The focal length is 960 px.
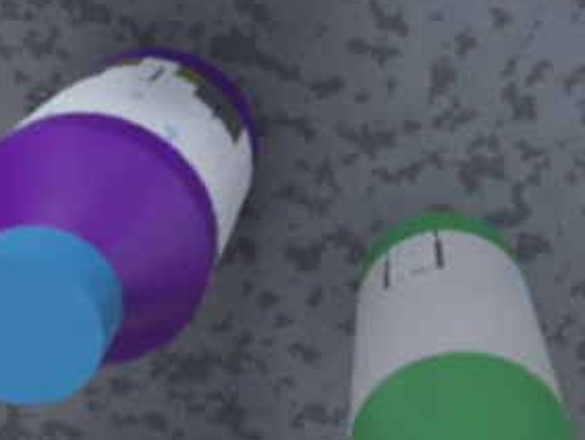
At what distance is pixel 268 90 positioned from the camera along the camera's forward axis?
0.908 feet

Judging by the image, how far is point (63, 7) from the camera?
0.274 metres

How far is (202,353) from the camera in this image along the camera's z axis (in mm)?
311

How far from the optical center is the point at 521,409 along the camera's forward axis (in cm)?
19.2

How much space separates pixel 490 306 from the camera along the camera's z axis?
0.230 m

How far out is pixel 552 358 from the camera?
30.0 cm
